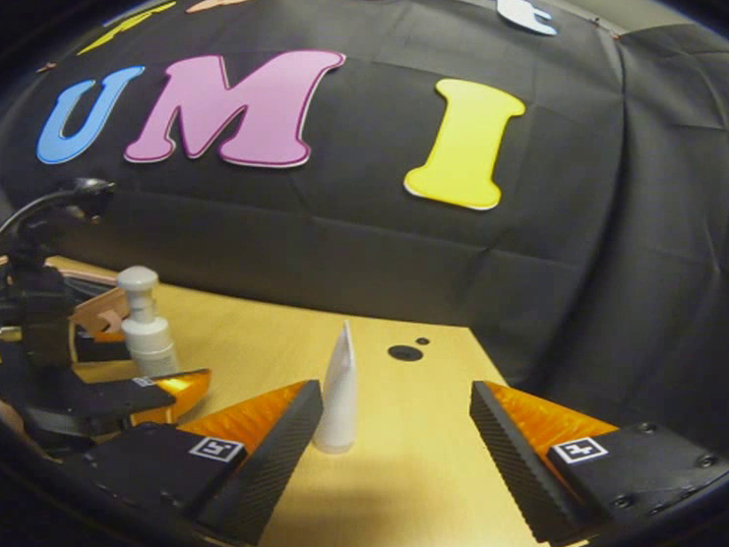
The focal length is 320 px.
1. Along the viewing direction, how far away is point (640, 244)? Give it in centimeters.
45.7 centimeters
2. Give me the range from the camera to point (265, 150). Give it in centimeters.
44.5 centimeters
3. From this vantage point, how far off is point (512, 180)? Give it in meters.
0.481 meters
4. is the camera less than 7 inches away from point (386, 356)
no
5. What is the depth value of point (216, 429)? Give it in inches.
3.5 inches
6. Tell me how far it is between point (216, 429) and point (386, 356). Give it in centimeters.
37.8 centimeters
